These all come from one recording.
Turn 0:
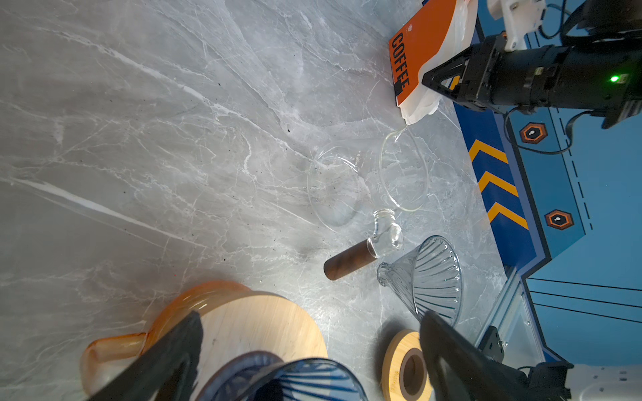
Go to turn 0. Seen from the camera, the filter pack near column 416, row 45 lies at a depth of 0.38 metres.
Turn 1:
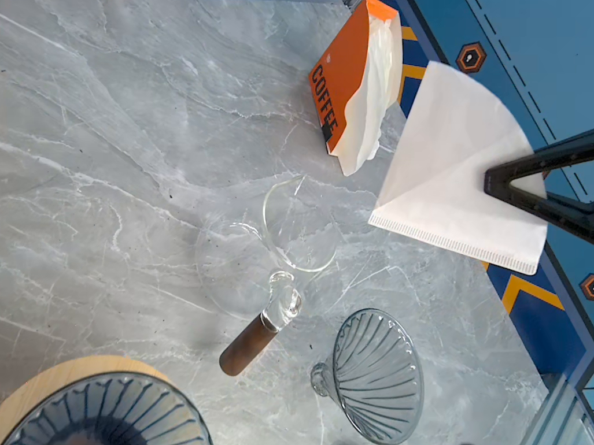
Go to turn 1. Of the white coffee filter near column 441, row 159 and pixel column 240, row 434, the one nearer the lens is the white coffee filter near column 441, row 159.
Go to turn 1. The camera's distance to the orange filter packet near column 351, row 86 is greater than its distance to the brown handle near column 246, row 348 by 0.20 metres.
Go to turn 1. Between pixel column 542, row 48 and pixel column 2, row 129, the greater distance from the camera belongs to pixel column 542, row 48.
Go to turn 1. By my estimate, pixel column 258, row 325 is 0.30 metres from the camera.
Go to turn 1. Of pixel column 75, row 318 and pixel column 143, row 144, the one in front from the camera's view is pixel column 75, row 318.
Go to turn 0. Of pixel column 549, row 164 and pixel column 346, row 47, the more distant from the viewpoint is pixel column 549, row 164.
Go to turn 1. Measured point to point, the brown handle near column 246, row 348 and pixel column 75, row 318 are 0.14 metres apart.
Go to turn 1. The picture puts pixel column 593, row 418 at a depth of 0.69 metres.
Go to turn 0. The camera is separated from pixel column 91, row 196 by 0.18 metres.
